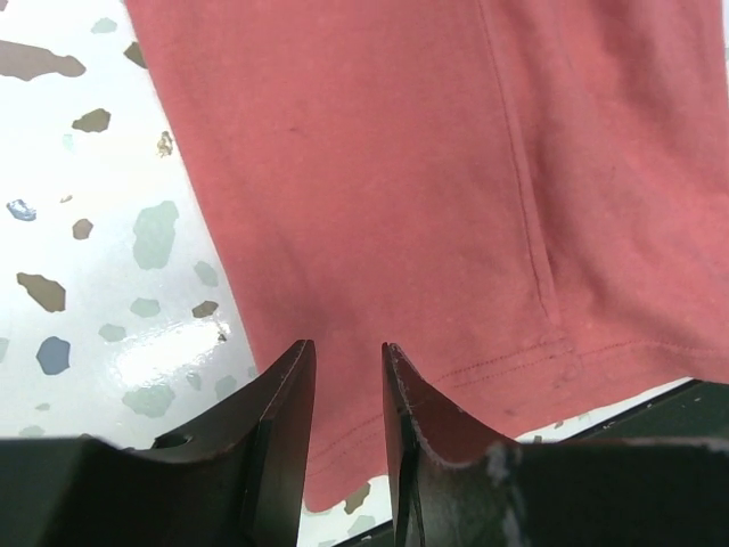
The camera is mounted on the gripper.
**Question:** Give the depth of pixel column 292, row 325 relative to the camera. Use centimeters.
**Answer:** Close to 18.7 centimeters.

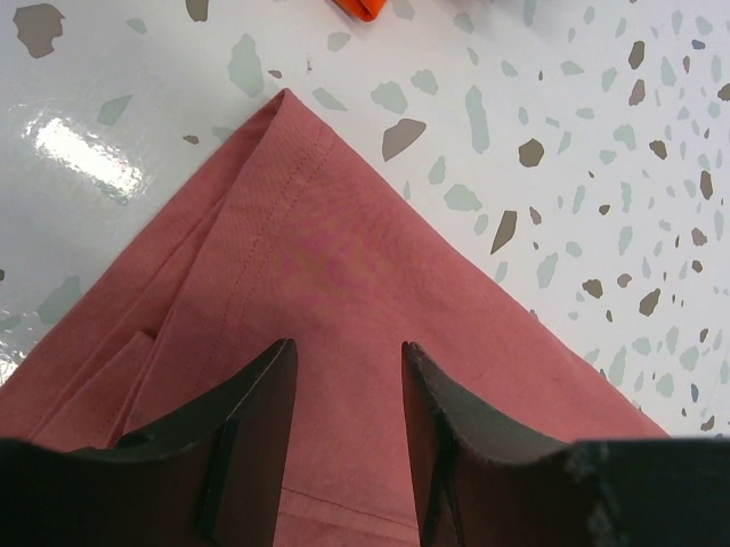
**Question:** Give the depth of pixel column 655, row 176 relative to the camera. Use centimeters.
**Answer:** Close to 28.5 centimeters.

